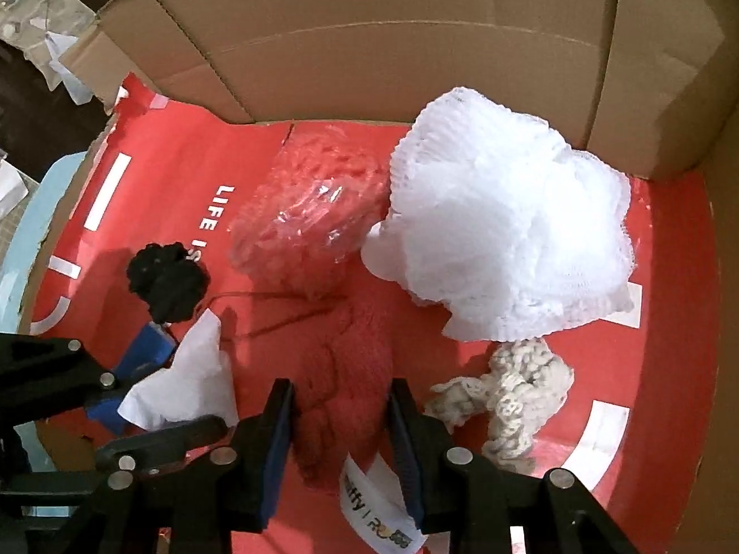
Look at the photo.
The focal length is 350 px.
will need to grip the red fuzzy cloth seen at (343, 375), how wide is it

2.9 cm

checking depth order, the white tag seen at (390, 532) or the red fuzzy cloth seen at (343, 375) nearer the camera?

The white tag

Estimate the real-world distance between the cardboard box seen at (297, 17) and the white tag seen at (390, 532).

20.2 cm

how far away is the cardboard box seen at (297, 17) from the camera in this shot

12.0 cm

